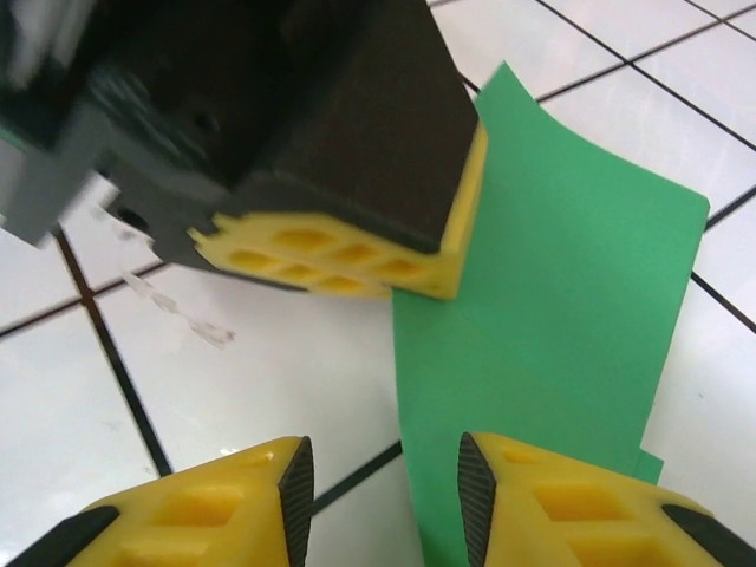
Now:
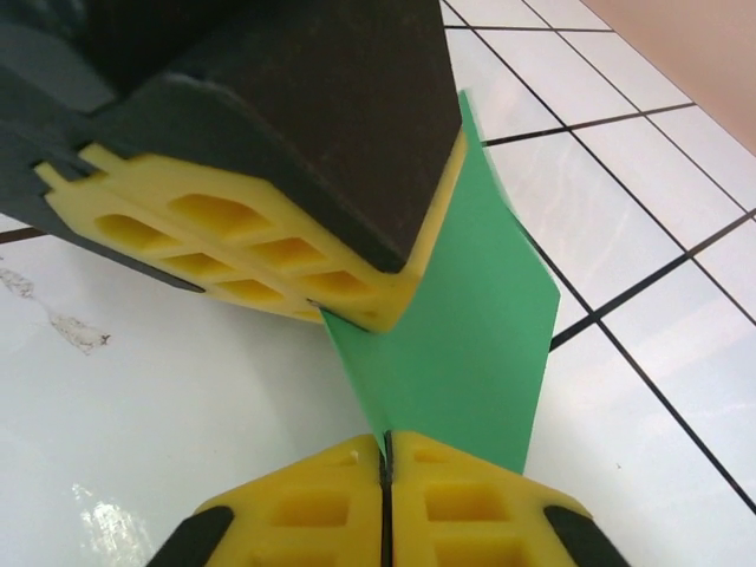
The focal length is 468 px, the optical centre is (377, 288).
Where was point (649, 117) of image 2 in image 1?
[729, 22]
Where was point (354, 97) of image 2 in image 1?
[361, 139]
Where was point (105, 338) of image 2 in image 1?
[232, 335]
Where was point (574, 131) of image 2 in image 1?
[637, 64]
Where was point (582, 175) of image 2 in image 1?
[650, 110]
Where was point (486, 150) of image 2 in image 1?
[539, 109]
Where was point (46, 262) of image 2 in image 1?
[181, 284]
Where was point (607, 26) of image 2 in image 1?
out of view
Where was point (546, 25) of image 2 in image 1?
out of view
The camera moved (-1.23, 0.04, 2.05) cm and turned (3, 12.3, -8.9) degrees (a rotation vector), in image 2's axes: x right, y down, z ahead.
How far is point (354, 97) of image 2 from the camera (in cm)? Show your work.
Same point in image 1: (361, 139)
Lens distortion: small
With the camera's turn undone = (361, 139) rotated by (-3, -12.3, 8.9) degrees = (282, 154)
Parallax in x = 282 - 354 = -72 px
Pixels from centre = 282 - 377 = -95 px
Depth = (focal length * move right - pixels from centre * move ahead) / parallax = (468 * (-1.23) - (-95) * 2.05) / (-72) = (-575.64 - (-194.75)) / (-72) = -380.89 / (-72) = 5.3 cm
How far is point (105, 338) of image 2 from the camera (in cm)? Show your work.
Same point in image 1: (232, 335)
Lens distortion: small
With the camera's turn undone = (232, 335) rotated by (-3, -12.3, 8.9) degrees = (103, 332)
Parallax in y = 332 - 338 = -6 px, too small to triangulate
Estimated depth: about 12.0 cm
